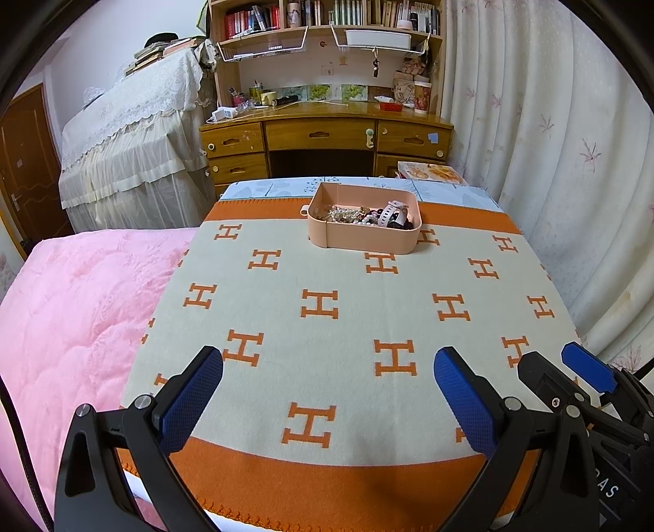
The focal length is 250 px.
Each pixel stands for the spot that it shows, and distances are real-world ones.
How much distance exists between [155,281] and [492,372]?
2.281 ft

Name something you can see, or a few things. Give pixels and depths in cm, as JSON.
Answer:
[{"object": "varnished desk", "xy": [327, 110], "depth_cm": 96.8}, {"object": "blanket", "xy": [348, 310], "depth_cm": 30.8}]

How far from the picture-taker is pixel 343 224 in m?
0.35

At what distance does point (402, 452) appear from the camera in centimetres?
19.0

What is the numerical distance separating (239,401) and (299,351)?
0.287 ft

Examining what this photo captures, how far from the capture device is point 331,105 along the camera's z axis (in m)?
1.09

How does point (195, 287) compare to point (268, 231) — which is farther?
point (268, 231)

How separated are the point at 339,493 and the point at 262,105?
62.98 inches

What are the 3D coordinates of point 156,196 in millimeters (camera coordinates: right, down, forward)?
(-951, -458, 1127)

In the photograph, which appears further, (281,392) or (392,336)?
(392,336)

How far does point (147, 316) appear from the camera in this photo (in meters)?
0.46

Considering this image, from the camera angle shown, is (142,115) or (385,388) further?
(142,115)

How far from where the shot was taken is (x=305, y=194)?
0.51 meters

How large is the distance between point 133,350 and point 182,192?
0.99m

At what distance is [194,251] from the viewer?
0.40 metres

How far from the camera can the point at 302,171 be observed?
4.134 ft

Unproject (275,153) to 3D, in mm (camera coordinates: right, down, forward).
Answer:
(-246, -606, 1109)

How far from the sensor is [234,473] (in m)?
0.18
